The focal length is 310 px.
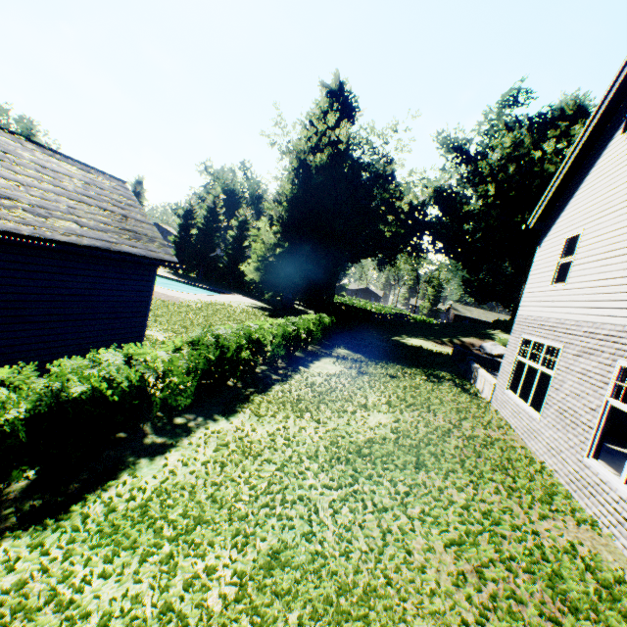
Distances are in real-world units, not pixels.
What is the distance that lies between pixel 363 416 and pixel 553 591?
17.0ft

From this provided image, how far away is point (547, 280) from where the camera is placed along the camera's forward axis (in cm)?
999

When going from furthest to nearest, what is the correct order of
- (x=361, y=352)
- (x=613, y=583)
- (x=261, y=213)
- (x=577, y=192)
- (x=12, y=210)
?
1. (x=261, y=213)
2. (x=361, y=352)
3. (x=577, y=192)
4. (x=12, y=210)
5. (x=613, y=583)

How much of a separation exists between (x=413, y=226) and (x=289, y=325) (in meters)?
42.5

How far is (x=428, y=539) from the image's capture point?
4.42 m

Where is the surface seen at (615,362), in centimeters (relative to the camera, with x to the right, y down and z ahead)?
(581, 95, 602)

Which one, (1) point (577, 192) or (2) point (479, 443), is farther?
(1) point (577, 192)

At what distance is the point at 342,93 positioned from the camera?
106 ft

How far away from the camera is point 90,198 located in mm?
8875

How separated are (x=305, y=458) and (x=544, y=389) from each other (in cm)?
1007

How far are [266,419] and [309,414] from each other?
4.10 ft

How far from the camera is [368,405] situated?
9594 millimetres

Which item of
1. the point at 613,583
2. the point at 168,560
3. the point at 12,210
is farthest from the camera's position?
the point at 12,210

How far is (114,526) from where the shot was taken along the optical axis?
3.96 m

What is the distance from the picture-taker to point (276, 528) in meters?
4.32

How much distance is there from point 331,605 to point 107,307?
8744 millimetres

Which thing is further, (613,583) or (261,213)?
(261,213)

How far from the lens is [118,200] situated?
9.99 meters

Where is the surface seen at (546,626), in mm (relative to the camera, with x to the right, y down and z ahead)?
(2461, 3311, 3316)

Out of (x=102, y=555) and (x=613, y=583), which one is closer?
(x=102, y=555)

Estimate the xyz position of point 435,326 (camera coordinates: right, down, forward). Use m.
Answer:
(16.55, 1.79, 42.53)

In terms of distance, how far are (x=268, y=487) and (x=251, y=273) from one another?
3072cm

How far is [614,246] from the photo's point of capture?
703cm
